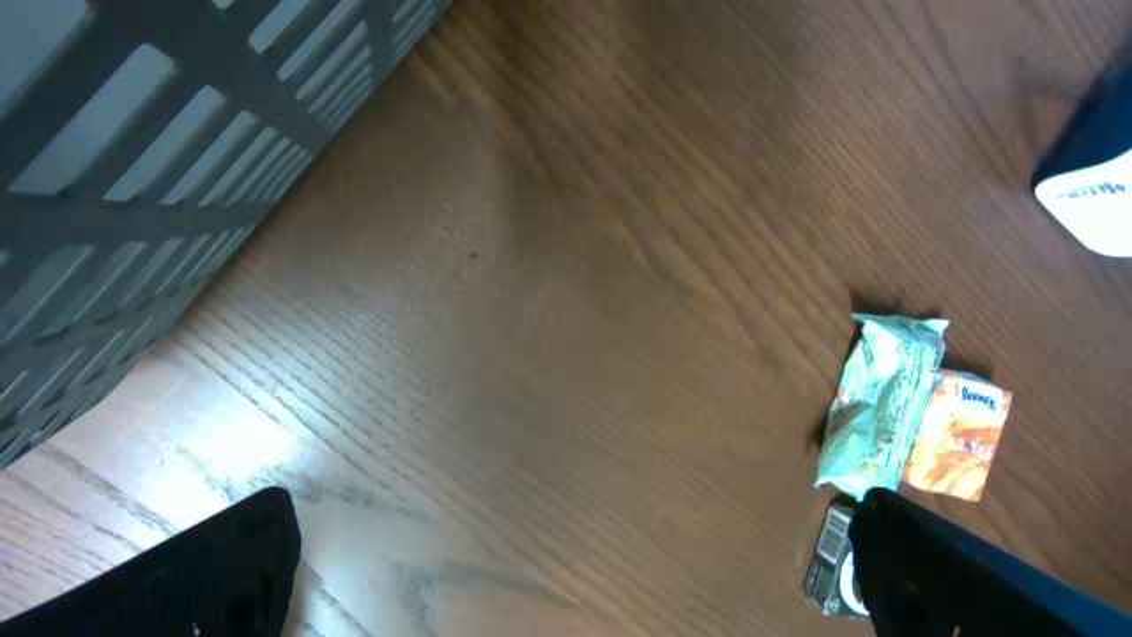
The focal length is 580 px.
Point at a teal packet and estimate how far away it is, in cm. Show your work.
Location: (890, 370)
Endpoints: (856, 497), (903, 317)
Size in the image = √((903 - 856)² + (497 - 317)²) = 186 px
Physical size ≈ 10.9 cm
Depth = focal length · physical size / size in the image = 580 · 10.9 / 186 = 34.0 cm
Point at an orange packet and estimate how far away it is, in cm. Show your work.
Location: (964, 416)
Endpoints: (939, 493), (978, 377)
Size in the image = √((978 - 939)² + (493 - 377)²) = 122 px
Physical size ≈ 7.5 cm
Depth = focal length · physical size / size in the image = 580 · 7.5 / 122 = 35.7 cm
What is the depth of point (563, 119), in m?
0.299
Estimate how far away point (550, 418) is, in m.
0.317
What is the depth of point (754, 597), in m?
0.362
